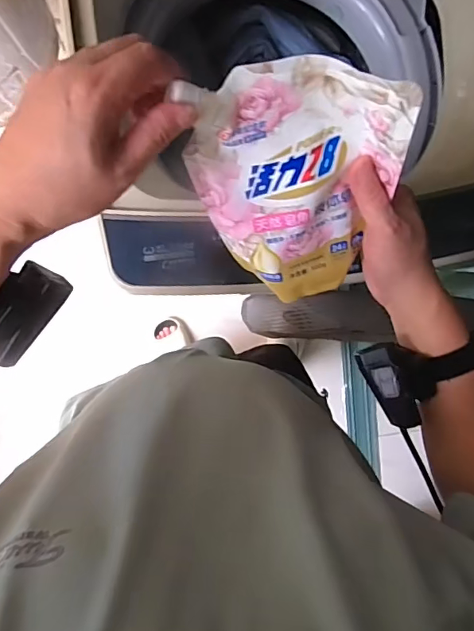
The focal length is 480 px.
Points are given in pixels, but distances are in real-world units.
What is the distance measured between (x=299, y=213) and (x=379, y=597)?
0.257 meters

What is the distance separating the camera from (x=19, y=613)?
196mm

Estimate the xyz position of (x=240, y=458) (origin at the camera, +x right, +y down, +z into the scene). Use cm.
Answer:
(0.2, 8.7, 29.3)

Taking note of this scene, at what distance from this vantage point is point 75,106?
25.5cm

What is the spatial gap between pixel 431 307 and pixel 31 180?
0.979ft

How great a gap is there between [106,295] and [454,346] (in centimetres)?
110.1

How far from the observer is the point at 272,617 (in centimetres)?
19.6

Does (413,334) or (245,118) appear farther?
(413,334)

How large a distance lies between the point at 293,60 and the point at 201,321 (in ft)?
3.553

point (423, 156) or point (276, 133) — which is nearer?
point (276, 133)

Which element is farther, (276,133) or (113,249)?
(113,249)

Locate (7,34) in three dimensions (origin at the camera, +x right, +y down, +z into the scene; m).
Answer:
(-0.287, -0.352, 0.602)

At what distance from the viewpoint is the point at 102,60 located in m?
0.262

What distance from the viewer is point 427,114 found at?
66.1cm

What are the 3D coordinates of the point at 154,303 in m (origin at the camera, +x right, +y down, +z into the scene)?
(-0.232, -0.035, 1.356)

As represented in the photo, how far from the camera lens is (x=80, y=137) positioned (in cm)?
25.7

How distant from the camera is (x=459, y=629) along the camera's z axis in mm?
201

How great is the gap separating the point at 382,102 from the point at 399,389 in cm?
21.4

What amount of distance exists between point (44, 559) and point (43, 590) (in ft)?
0.054

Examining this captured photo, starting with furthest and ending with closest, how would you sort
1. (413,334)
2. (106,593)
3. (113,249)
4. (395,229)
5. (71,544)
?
(113,249)
(413,334)
(395,229)
(71,544)
(106,593)

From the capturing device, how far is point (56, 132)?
0.261m

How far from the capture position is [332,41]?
80.1 cm

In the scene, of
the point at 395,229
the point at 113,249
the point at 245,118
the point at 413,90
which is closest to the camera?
the point at 413,90
